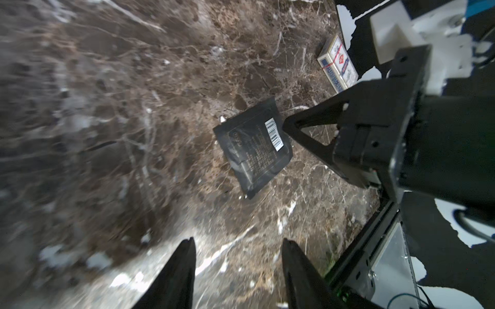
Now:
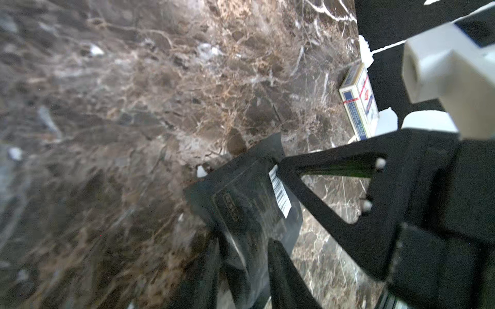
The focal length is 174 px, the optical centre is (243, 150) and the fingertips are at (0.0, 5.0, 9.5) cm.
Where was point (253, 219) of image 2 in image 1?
[250, 147]
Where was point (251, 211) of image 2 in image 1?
[250, 143]
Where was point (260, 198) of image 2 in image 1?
[256, 136]
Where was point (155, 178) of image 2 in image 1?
[201, 122]
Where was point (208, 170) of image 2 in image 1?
[226, 118]
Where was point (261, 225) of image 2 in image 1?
[256, 151]
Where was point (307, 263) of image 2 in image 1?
[298, 180]
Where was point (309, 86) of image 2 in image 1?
[289, 60]
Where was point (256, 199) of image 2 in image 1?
[254, 137]
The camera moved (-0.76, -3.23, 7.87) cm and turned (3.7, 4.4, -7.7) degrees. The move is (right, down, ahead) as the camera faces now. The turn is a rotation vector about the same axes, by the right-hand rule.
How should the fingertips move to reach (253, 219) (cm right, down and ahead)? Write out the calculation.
Same point in image 1: (250, 147)
Lens distortion: small
Without the rotation = (250, 147) rotated by (-3.7, -4.4, 7.7) degrees = (236, 158)
Disparity in y = 158 - 219 = -61 px
Pixels from centre = 158 - 150 = 8 px
Depth = (focal length * move down - pixels from centre * move ahead) / disparity = (174 * (-3.23) - 8 * 7.87) / (-61) = (-562.02 - 62.96) / (-61) = -624.98 / (-61) = 10.2 cm
Right of the camera ≈ 0.6 cm
Down from the camera ≈ 3.8 cm
From the fingertips = (right, down, depth) - fingertips = (0.6, 3.8, 10.2) - (0.0, 5.0, 9.5) = (0.6, -1.2, 0.7) cm
Is that point where the fingertips would close? maybe
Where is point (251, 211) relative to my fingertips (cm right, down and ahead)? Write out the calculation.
Same point in image 1: (250, 143)
Lens distortion: small, but non-square pixels can throw off triangulation
Depth ≈ 10.7 cm
Right of the camera ≈ 0.5 cm
Down from the camera ≈ 3.6 cm
From the fingertips = (right, down, depth) - fingertips = (0.5, 3.6, 10.7) - (0.0, 5.0, 9.5) = (0.5, -1.4, 1.2) cm
Is that point where the fingertips would close? no
